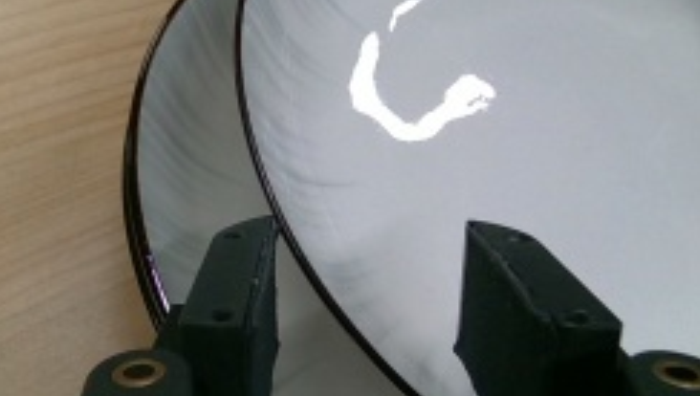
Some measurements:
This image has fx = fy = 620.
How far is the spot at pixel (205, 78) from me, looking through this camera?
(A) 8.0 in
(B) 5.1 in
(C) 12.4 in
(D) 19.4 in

B

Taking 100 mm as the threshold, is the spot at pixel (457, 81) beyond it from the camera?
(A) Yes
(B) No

A

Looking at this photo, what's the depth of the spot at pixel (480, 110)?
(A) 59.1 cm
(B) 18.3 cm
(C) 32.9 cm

B

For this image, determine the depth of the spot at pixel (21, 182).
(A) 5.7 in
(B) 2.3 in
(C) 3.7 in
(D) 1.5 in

A

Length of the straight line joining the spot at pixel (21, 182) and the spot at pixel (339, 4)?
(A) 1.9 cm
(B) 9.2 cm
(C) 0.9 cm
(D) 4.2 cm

B

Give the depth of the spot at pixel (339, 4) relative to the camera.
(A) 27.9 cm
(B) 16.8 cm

B

